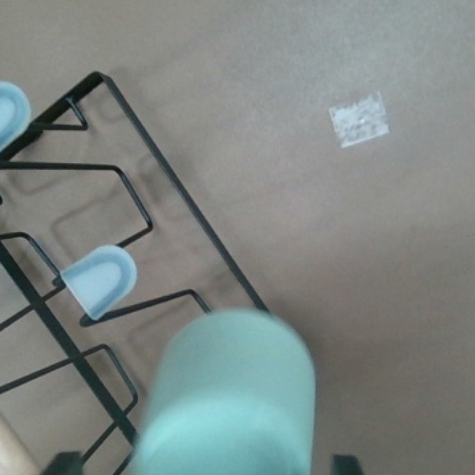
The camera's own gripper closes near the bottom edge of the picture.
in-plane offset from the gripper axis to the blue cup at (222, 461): 3 mm right, 3 mm up.
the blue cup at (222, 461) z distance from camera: 167 mm.
